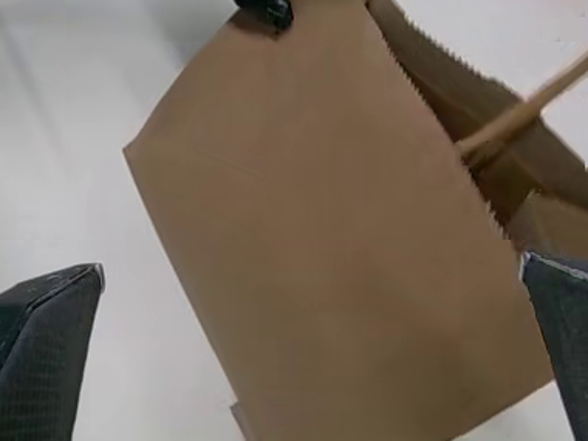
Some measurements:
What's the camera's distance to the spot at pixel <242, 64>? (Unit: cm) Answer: Close to 26.1 cm.
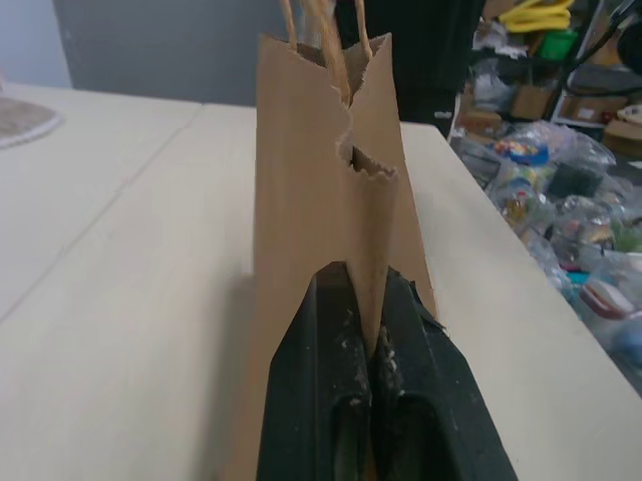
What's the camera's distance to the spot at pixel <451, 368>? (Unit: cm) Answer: Close to 6.1 cm.
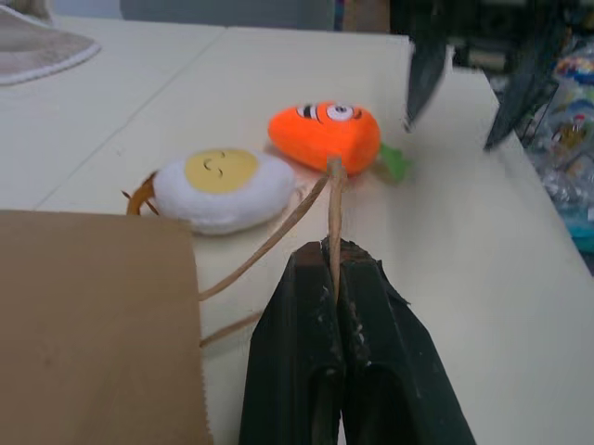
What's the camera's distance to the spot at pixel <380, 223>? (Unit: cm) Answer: Close to 25.2 cm.
